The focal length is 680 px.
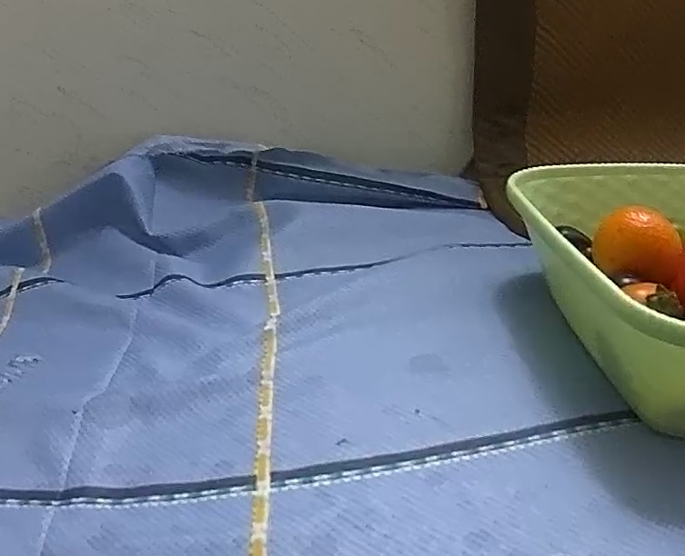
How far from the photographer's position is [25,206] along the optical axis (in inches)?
17.40

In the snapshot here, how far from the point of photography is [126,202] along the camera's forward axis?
0.41 metres

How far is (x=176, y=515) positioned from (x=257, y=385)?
2.76 inches

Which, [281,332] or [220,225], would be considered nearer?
[281,332]

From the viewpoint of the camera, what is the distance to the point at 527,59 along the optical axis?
0.43 m

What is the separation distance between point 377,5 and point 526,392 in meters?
0.29

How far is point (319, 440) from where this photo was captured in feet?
0.75

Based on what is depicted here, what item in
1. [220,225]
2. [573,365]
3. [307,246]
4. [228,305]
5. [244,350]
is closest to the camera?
[573,365]

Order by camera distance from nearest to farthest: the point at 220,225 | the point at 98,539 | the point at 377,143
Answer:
the point at 98,539 → the point at 220,225 → the point at 377,143

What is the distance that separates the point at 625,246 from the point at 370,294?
11.9cm

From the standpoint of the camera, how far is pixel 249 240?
384mm

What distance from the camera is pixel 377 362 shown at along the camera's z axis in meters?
0.27

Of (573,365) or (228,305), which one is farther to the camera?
(228,305)

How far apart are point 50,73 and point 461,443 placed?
0.35 meters

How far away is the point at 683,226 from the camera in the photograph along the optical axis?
1.066 feet

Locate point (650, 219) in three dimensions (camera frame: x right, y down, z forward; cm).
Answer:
(13.1, -2.9, 27.0)

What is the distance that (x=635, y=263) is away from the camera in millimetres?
269

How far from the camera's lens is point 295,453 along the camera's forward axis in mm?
223

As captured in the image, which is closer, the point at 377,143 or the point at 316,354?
the point at 316,354

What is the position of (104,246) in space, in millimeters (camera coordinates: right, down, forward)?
(-143, -23, 394)

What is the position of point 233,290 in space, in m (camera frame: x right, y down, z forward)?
(-0.055, 0.006, 0.338)

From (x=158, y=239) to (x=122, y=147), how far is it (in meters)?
0.09

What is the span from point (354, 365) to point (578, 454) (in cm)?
9.6
